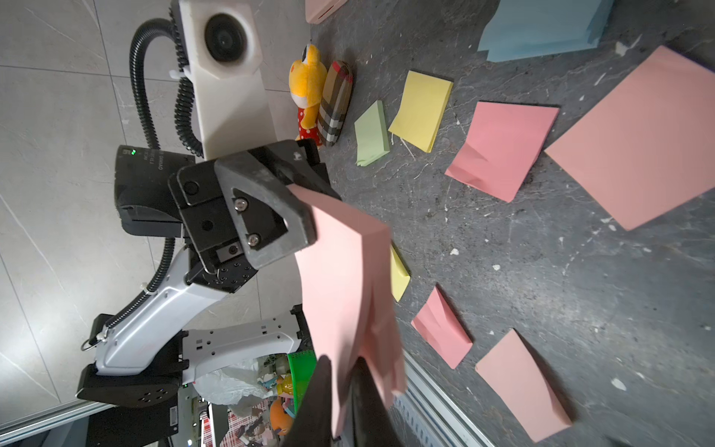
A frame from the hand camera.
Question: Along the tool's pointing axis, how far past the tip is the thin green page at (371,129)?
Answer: Around 15.1 inches to go.

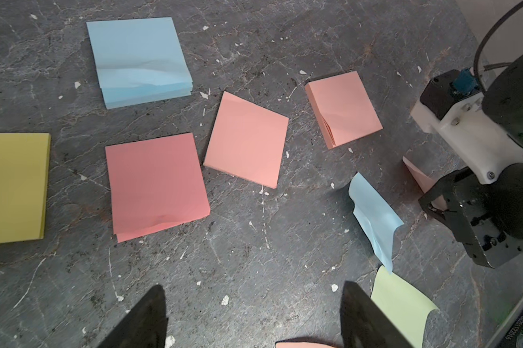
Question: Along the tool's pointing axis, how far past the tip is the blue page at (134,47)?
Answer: Around 7.6 inches to go.

